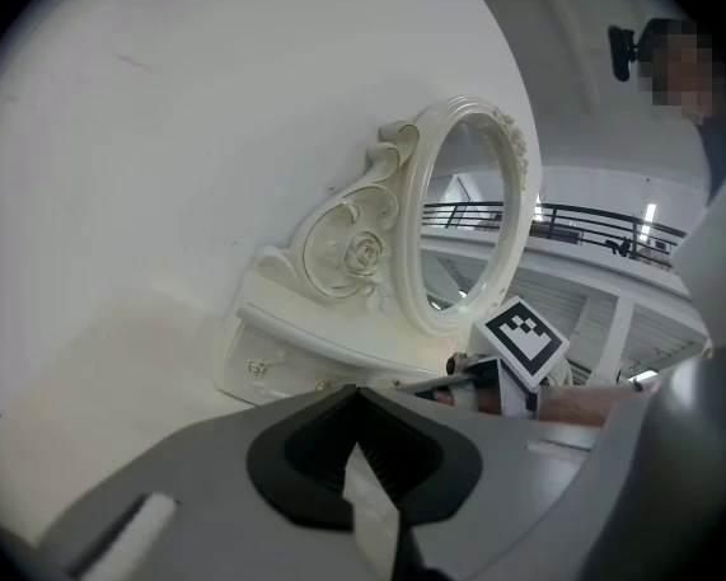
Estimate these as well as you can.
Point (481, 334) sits 12.9 centimetres from the camera.
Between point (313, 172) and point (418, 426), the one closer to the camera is point (418, 426).
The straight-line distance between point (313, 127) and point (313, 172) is 7.0 centimetres.
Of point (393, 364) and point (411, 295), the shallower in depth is point (393, 364).
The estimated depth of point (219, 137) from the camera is 17.0 centimetres.
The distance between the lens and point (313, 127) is 22.8 centimetres.
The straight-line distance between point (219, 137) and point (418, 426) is 33.9 centimetres.
